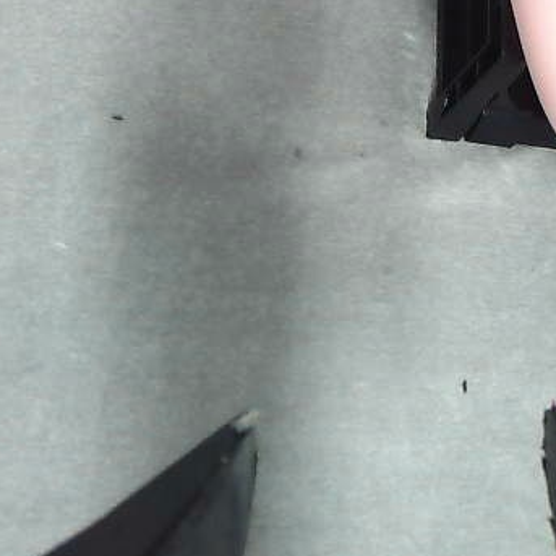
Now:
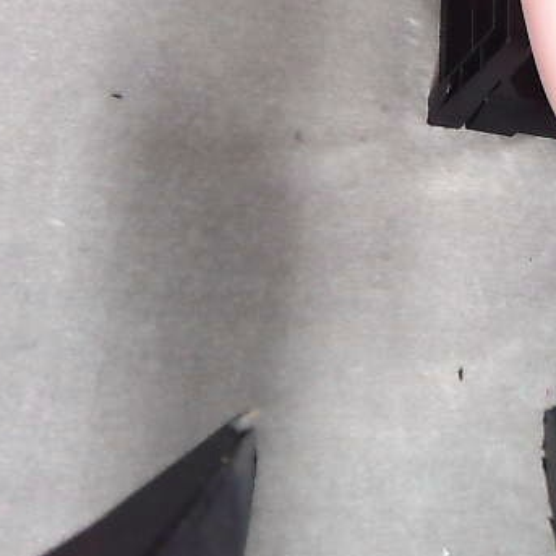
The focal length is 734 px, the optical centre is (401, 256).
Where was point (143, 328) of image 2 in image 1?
[147, 347]
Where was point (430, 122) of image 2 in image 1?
[429, 135]
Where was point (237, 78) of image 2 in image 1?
[236, 97]
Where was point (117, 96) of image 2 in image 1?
[118, 118]
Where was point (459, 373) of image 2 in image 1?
[463, 386]
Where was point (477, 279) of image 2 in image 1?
[479, 291]
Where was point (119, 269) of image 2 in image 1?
[122, 290]
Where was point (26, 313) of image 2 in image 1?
[31, 336]
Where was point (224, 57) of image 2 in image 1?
[223, 77]
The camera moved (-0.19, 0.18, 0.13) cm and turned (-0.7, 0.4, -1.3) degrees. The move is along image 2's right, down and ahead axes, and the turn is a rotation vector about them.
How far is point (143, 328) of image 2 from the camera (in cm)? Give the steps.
Match in image 1: (147, 347)
Lens distortion: small
Corrected for the turn = (147, 347) rotated by (0.7, -0.4, 1.3) degrees = (140, 332)
Shift in y = 332 - 328 = 4 px, too small to triangulate
Depth by eye: about 28.4 cm
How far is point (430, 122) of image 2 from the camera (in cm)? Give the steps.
Match in image 1: (429, 135)
Lens distortion: small
Corrected for the turn = (429, 135) rotated by (0.7, -0.4, 1.3) degrees = (427, 126)
Shift in y = 126 - 122 = 4 px, too small to triangulate
Depth by eye: about 33.8 cm
